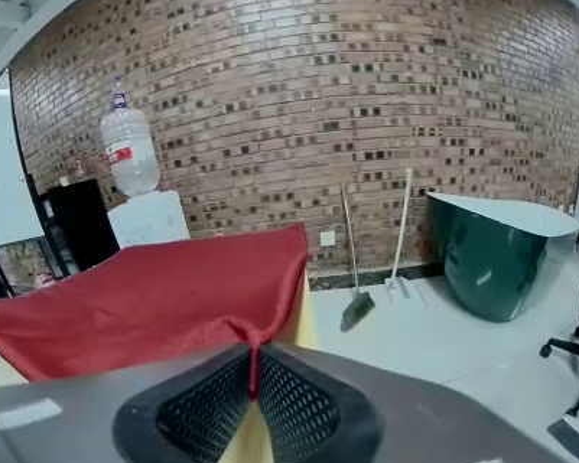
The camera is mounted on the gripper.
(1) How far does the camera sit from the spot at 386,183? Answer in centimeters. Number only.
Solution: 127.2
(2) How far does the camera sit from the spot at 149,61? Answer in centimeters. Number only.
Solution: 93.7
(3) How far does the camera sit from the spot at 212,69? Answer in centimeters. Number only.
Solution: 99.9
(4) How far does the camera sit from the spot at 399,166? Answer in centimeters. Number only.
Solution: 123.4
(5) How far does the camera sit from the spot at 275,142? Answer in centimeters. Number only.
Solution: 117.0
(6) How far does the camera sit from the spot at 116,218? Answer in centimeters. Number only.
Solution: 90.5
